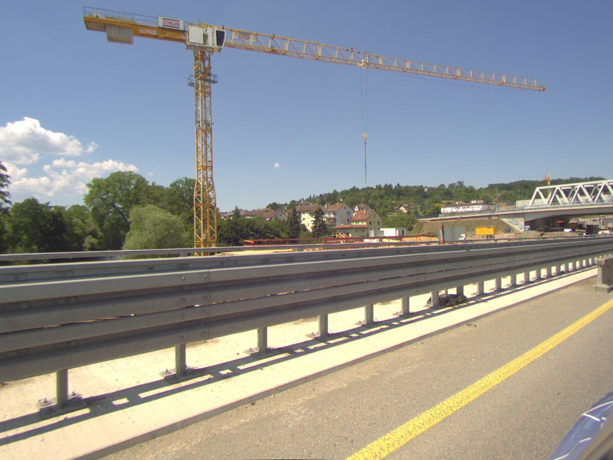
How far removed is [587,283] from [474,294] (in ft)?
15.3

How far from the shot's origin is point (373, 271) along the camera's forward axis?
5.33m

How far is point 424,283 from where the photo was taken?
6.35 metres

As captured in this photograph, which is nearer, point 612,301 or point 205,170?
point 612,301

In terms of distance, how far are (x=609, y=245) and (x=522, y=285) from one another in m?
9.85

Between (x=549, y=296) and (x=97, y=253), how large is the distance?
900cm

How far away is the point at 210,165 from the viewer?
46.7 meters

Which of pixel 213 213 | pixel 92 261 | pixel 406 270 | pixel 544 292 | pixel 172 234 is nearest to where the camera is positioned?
pixel 92 261

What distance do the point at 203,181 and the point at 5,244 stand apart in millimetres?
46112

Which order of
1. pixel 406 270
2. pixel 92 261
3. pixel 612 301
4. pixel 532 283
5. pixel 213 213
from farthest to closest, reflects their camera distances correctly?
pixel 213 213 > pixel 532 283 > pixel 612 301 > pixel 406 270 > pixel 92 261

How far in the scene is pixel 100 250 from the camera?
398 centimetres

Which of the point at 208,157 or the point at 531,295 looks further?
the point at 208,157

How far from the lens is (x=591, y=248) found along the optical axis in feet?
46.6

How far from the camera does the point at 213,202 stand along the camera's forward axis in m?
46.7

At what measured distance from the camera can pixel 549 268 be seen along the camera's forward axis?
39.1 ft

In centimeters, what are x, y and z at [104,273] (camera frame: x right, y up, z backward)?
(-170, -35, -313)

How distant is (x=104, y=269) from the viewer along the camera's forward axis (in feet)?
10.3

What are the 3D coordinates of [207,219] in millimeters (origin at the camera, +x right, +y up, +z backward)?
(-12635, 1263, -47996)

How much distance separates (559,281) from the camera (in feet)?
34.1

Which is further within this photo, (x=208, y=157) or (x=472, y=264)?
(x=208, y=157)

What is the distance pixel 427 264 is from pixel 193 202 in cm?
4366

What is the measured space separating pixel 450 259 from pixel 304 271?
3.65 m

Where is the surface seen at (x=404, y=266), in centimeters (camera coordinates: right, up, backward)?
(148, -53, -586)
